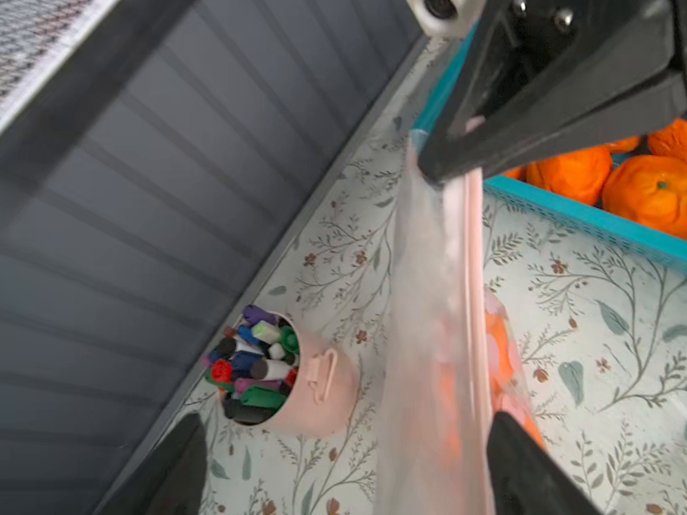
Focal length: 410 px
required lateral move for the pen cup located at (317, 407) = left
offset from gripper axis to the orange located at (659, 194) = right by 24.7 centimetres / down by 5.0 centimetres
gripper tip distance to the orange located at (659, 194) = 33.6 centimetres
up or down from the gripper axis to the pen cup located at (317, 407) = down
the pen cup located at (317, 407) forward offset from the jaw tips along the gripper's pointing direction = 18.5 centimetres
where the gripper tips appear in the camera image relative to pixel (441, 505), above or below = above
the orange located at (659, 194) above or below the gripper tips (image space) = above
